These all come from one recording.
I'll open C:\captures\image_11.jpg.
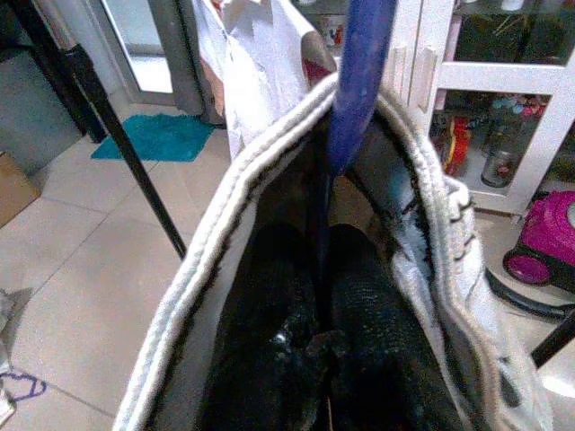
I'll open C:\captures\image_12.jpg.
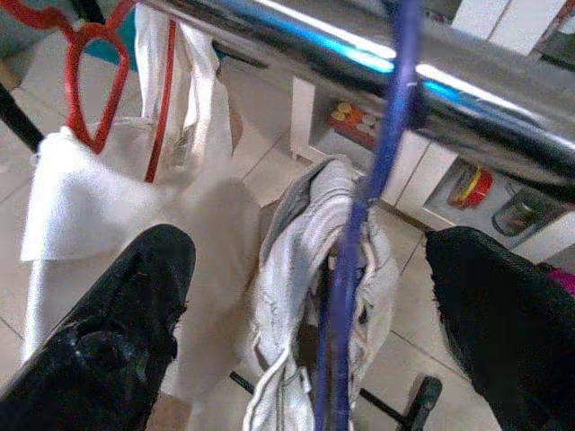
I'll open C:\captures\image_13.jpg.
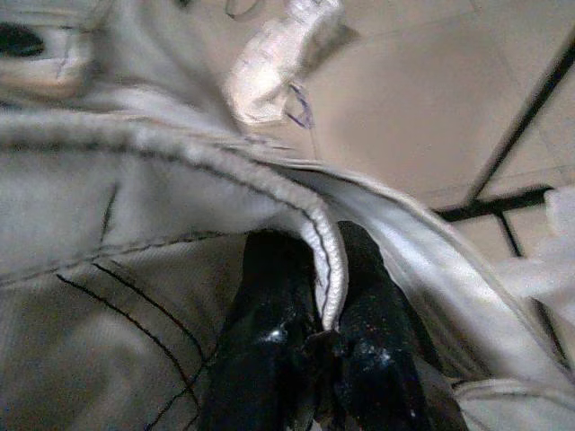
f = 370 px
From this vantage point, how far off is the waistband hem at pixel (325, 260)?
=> That's 6.1 cm.
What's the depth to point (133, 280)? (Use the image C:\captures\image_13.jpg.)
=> Approximately 7.7 cm.
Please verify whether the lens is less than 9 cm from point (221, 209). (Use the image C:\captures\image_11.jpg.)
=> yes
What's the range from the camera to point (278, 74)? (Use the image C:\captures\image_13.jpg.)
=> 97.9 cm or so.
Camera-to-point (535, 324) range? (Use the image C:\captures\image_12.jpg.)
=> Approximately 6.5 cm.
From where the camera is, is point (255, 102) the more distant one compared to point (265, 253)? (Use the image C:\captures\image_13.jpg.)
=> yes
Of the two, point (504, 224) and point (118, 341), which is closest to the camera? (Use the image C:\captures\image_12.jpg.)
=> Should be point (118, 341).
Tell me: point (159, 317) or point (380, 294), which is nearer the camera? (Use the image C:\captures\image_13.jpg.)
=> Point (380, 294) is closer to the camera.
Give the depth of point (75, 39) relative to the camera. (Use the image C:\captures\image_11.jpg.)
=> About 46.3 cm from the camera.
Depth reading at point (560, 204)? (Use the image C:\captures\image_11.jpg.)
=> Looks like 90.9 cm.
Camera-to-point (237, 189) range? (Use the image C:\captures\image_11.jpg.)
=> About 6.0 cm from the camera.
